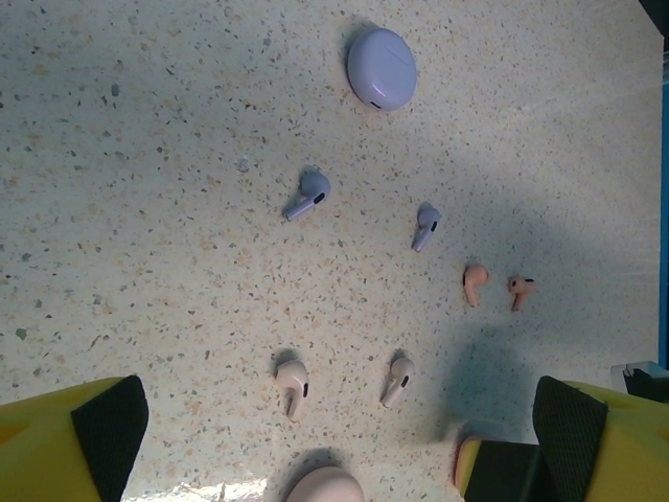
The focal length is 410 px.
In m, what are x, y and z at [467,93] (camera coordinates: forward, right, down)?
(0.325, 0.107, -0.126)

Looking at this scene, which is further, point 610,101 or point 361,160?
point 610,101

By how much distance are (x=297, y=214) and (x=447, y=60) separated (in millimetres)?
190

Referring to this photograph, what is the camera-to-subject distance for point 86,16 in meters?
0.169

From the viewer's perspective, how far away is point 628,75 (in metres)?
0.540

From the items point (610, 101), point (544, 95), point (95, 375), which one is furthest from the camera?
point (610, 101)

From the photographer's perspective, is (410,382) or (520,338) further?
(520,338)

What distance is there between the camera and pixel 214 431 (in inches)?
7.62

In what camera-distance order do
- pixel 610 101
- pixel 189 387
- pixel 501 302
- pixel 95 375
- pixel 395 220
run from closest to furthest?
1. pixel 95 375
2. pixel 189 387
3. pixel 395 220
4. pixel 501 302
5. pixel 610 101

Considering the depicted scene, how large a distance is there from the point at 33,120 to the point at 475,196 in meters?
0.284

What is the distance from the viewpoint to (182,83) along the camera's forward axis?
0.191 meters

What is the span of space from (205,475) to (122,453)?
12.2 cm

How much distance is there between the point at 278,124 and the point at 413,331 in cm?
15.9

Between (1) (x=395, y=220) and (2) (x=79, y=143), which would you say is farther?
(1) (x=395, y=220)

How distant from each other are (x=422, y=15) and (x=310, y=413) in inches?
11.13

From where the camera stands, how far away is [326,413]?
0.232 metres

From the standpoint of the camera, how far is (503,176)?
13.77 inches

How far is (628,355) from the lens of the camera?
0.503 metres

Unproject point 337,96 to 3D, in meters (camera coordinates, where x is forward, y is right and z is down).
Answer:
(0.246, 0.002, -0.093)

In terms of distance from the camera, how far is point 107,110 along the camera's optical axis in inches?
6.76

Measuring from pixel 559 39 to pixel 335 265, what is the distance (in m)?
0.379

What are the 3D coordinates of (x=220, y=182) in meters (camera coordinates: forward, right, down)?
(0.200, -0.056, -0.033)

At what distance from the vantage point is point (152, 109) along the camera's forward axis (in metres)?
0.182
